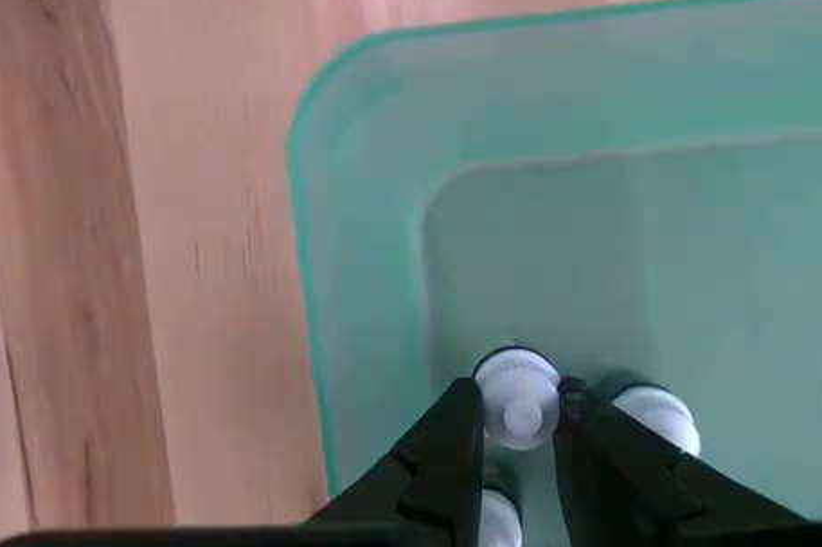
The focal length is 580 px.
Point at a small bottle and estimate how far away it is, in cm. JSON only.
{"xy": [518, 378], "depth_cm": 10.4}
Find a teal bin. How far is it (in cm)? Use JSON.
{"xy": [691, 191], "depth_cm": 15.0}
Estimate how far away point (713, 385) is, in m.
0.151
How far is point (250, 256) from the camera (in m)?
0.160
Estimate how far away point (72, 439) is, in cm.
16.4
